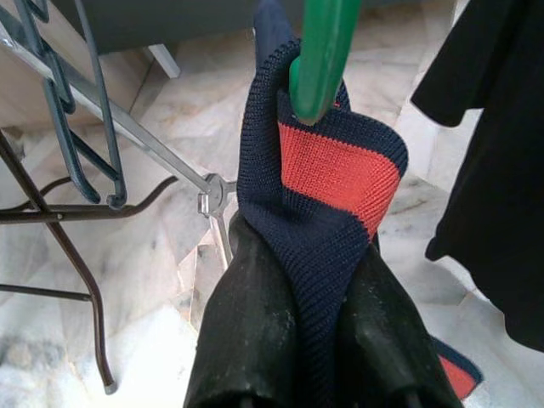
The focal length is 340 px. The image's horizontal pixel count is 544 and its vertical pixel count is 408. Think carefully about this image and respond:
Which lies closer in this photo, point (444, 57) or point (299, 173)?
point (299, 173)

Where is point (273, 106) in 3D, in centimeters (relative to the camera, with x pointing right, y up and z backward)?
(-0.1, 2.4, -8.2)

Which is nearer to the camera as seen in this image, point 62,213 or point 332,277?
point 332,277

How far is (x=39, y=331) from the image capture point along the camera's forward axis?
952mm

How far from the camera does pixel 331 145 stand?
73mm

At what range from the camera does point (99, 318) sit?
78.9 cm

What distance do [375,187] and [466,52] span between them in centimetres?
37.0

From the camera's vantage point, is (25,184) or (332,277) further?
(25,184)

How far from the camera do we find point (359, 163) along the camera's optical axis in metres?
0.071

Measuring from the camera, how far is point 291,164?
0.078 metres

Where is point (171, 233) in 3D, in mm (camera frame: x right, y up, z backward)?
(-294, -79, -950)

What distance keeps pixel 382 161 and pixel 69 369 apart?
107.4cm

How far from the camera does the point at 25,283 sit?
40.73 inches

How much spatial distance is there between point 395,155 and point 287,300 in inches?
1.44

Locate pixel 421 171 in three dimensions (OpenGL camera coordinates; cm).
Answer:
(35.5, 8.3, -83.6)

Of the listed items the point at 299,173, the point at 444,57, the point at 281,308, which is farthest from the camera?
the point at 444,57

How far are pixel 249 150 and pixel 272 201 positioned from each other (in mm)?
16

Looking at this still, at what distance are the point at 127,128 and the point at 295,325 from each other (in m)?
0.465

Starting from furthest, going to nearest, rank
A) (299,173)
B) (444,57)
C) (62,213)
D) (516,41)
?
1. (62,213)
2. (444,57)
3. (516,41)
4. (299,173)

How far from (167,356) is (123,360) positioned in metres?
0.125

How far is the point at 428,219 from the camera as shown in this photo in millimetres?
776

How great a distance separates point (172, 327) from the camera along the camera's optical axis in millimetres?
825

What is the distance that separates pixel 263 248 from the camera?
0.073 metres
